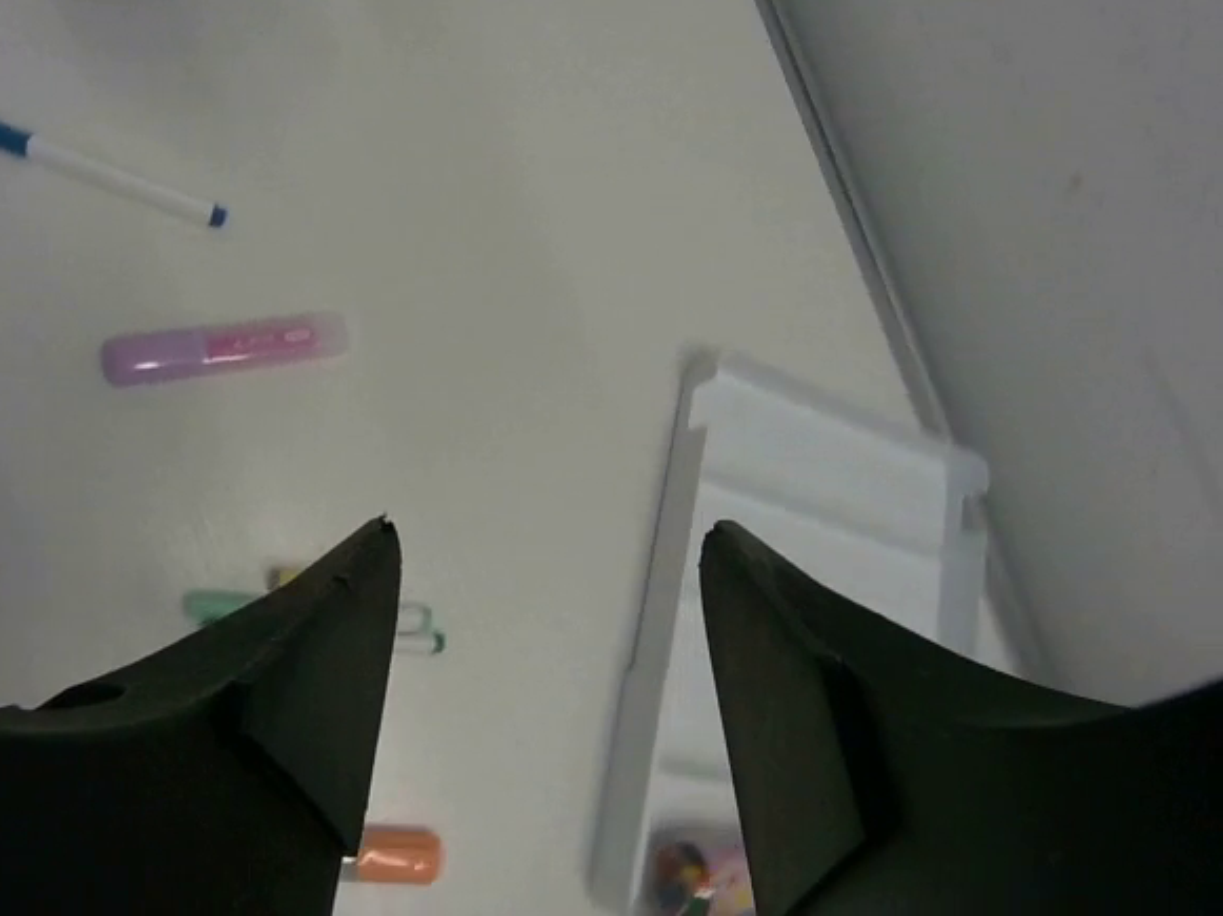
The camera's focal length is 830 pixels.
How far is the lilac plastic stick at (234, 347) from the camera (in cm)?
40.0
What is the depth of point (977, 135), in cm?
62.1
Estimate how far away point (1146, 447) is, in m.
0.596
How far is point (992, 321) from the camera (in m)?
0.659
